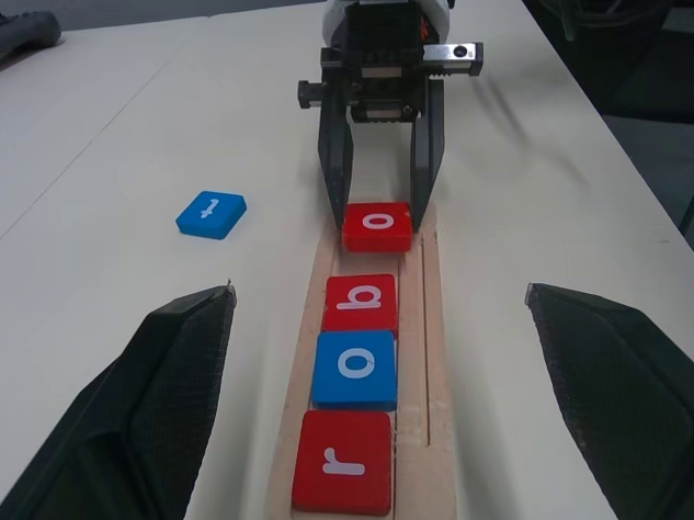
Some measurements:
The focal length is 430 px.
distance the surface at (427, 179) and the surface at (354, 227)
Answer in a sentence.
The estimated distance from the surface at (354, 227) to the surface at (427, 179) is 4.1 centimeters.

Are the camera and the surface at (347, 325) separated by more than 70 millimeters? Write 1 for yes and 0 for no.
1

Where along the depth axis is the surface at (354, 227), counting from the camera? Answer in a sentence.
The camera sees the surface at (354, 227) at a depth of 19.7 centimeters.

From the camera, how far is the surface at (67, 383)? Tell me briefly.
The surface at (67, 383) sits 17.7 centimeters from the camera.

